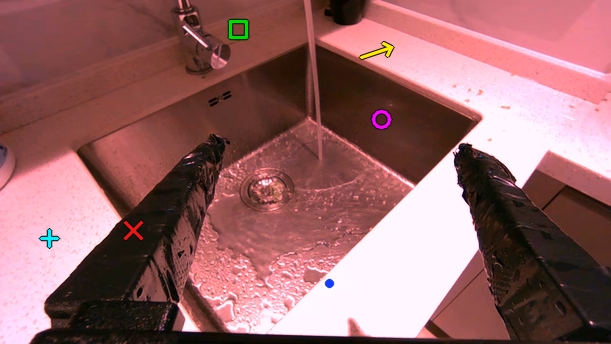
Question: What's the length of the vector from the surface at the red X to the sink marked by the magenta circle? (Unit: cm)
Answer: ~62.4 centimetres

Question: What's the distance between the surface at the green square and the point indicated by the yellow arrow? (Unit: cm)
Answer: Roughly 32.8 centimetres.

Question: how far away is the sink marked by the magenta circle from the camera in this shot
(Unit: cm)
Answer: Approximately 65.8 centimetres.

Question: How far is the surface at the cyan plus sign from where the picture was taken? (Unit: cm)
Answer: Its depth is about 35.9 centimetres.

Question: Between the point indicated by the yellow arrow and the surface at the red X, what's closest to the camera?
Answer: The surface at the red X, I think.

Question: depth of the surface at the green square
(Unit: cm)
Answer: Roughly 66.1 centimetres from the viewpoint.

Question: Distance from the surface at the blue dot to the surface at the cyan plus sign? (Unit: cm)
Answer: About 32.9 centimetres.

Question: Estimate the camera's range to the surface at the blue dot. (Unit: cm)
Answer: Its depth is about 33.2 centimetres.

